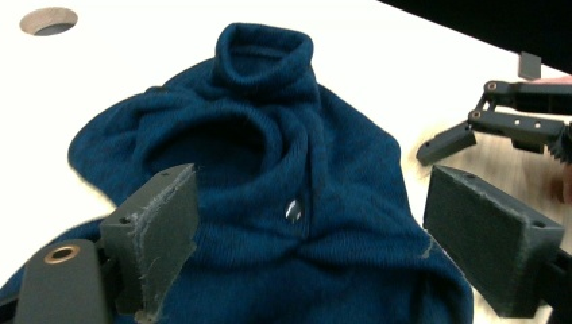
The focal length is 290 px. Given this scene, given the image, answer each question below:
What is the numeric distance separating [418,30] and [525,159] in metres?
0.182

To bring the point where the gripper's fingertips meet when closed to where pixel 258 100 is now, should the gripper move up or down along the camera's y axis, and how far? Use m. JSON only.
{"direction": "up", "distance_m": 0.047}

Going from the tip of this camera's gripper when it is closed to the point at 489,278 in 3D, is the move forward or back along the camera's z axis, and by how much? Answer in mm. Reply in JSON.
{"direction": "back", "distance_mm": 40}

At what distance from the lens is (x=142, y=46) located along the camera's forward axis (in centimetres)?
27.5

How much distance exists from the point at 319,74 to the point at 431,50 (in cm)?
13.8

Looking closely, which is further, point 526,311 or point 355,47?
point 355,47

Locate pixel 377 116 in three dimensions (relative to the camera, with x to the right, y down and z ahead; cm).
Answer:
(8.0, -4.0, 25.8)

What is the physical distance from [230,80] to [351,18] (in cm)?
21.9

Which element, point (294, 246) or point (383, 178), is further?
point (383, 178)

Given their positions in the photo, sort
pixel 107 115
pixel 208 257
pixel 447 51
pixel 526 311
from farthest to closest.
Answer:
pixel 447 51 → pixel 107 115 → pixel 208 257 → pixel 526 311

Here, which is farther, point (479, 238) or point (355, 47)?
point (355, 47)

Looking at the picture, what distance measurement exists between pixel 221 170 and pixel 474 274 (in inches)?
5.57

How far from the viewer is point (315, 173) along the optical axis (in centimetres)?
16.2

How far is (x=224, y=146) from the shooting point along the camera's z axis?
0.188 metres

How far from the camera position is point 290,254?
0.156 meters

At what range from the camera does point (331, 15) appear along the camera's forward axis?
1.097 ft

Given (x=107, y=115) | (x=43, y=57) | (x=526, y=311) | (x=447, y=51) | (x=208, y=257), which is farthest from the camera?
(x=447, y=51)

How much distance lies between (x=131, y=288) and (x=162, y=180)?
2.9 centimetres

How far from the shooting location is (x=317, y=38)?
309 mm

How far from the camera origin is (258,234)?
15.3 cm

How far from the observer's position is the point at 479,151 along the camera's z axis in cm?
24.6

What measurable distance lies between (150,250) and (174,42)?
0.869 feet

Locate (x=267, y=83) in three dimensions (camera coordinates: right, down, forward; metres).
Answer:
(-0.011, -0.048, 0.176)

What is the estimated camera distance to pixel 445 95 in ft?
0.923

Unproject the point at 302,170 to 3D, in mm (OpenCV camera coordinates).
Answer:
(9, 5, 160)

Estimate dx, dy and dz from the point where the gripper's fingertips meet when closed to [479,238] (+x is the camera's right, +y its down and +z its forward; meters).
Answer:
(0.041, 0.012, -0.038)

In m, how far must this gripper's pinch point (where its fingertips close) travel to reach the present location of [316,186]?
0.048
